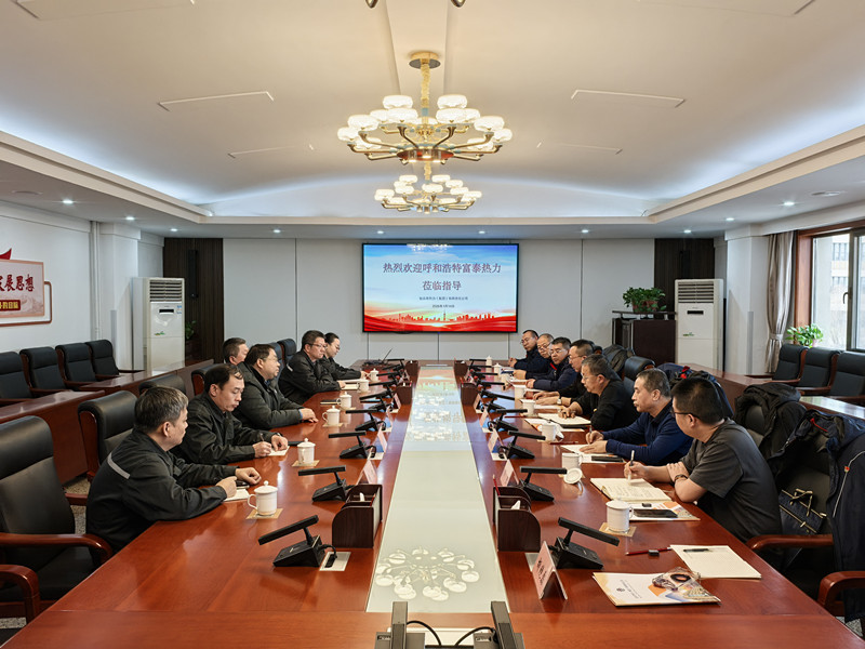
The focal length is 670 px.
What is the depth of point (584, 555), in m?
2.168
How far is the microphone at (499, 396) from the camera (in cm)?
512.4
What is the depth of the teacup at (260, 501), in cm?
271.4
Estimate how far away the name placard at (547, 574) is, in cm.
202.5
